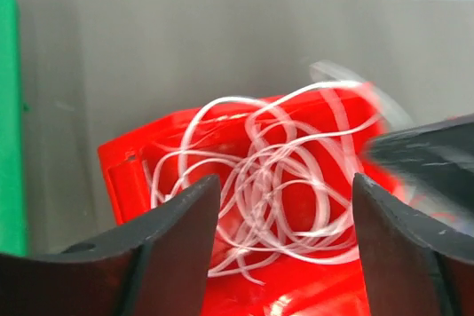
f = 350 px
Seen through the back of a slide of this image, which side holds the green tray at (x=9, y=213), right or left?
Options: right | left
right
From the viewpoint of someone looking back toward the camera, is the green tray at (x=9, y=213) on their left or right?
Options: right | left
right
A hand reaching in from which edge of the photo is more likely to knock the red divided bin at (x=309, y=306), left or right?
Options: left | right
right
